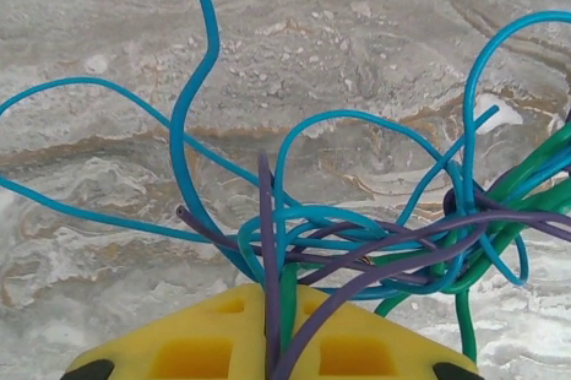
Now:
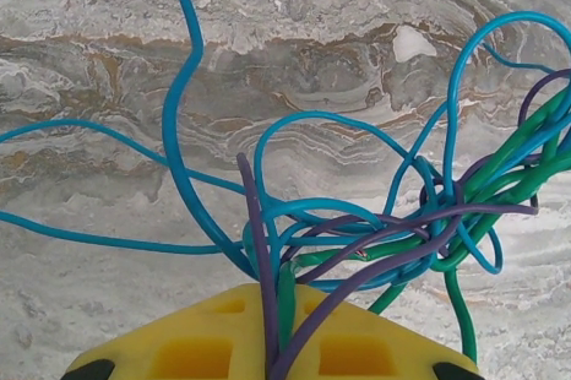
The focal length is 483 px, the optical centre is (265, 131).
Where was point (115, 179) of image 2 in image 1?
[196, 267]
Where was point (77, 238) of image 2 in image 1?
hidden
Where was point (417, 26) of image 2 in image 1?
[499, 93]
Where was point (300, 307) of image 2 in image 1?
on the gripper
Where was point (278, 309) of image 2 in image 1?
on the gripper
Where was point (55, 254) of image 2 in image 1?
hidden
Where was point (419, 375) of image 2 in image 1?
on the gripper
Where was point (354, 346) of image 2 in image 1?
on the gripper
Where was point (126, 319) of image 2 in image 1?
out of view
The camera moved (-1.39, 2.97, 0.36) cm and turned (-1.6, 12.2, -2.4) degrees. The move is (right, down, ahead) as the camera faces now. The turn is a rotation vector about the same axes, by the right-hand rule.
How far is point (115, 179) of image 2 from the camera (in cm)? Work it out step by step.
Match in image 1: (196, 267)
Lens distortion: small
With the camera's turn undone = (196, 267) rotated by (1.6, -12.2, 2.4) degrees = (81, 254)
Disparity in y = 254 - 179 = 75 px
Pixels from centre = 254 - 131 = 123 px
Depth = (focal length × move down - pixels from centre × move ahead) / disparity = (483 × 2.97 - 123 × 0.36) / 75 = (1434.51 - 44.28) / 75 = 1390.23 / 75 = 18.5 cm
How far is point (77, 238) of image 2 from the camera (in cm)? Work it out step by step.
Match in image 1: hidden, so can't triangulate
Depth ≈ 17.3 cm
